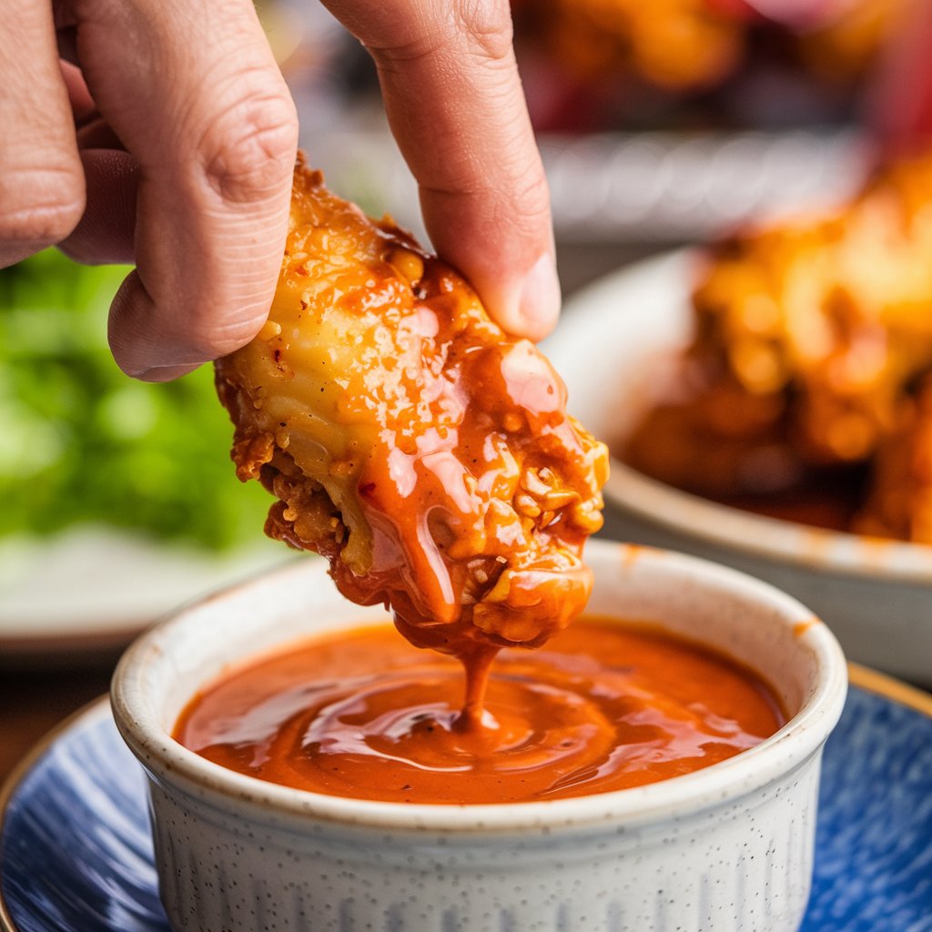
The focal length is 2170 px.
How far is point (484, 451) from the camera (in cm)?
28.8
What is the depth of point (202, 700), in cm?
32.8
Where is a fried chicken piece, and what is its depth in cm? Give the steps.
Location: (414, 437)
Opposite edges: (295, 172), (544, 638)
Apparent size = sqrt((544 - 295)**2 + (638 - 172)**2) = 528 px
Actual size ~ 7.0 cm
Distance from the camera = focal length * actual size / apparent size = 2170 * 7.0 / 528 = 28.8 cm
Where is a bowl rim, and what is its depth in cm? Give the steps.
Location: (497, 815)
Opposite edges: (133, 753), (838, 708)
Apparent size = sqrt((838 - 133)**2 + (753 - 708)**2) = 706 px
Actual size ~ 9.0 cm
Distance from the camera = focal length * actual size / apparent size = 2170 * 9.0 / 706 = 27.7 cm
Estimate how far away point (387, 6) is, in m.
0.271
